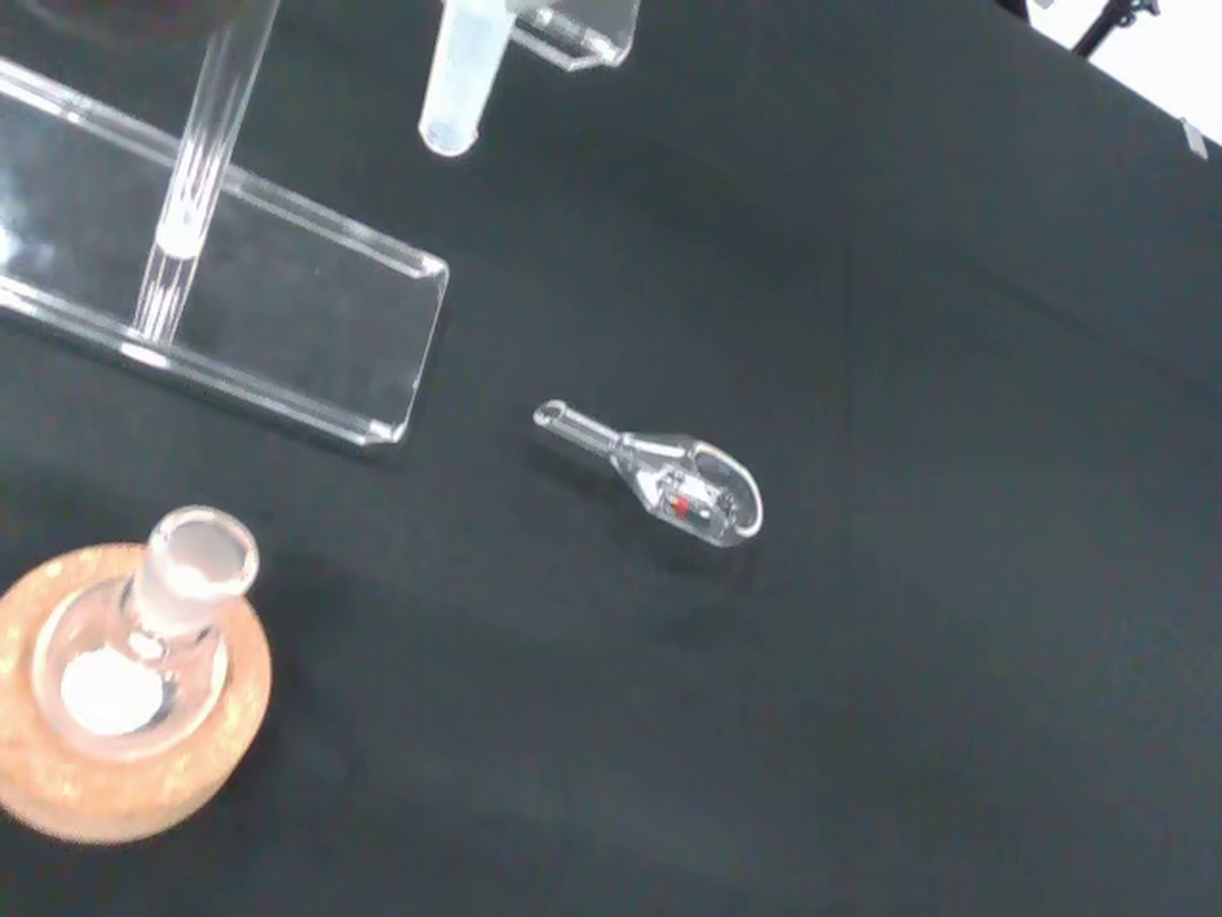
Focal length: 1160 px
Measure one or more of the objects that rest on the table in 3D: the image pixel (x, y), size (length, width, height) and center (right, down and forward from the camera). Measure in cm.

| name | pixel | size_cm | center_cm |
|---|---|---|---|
| small clear glass flask | [128, 667] | [4.7, 4.3, 9.2] | [-12.7, 5.5, 31.8] |
| small clear glass flask | [690, 484] | [10.6, 3.0, 2.1] | [1.8, 0.4, 49.2] |

